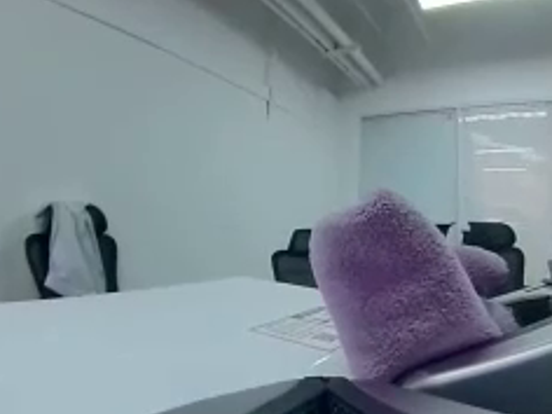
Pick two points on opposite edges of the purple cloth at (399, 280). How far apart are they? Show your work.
Real span ~ 5.1 cm
Edge pixels: (329, 307), (458, 258)
Apparent span = sqrt((458 - 329)**2 + (307 - 258)**2) = 138 px
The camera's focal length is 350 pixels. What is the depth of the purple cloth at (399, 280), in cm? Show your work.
Distance = focal length * real span / apparent span = 350 * 5.1 / 138 = 12.9 cm
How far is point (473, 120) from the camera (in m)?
3.529
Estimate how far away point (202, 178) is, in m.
2.349
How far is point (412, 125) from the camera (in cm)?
380.2
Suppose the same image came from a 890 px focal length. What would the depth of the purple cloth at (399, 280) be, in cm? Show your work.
Distance = focal length * real span / apparent span = 890 * 5.1 / 138 = 32.9 cm
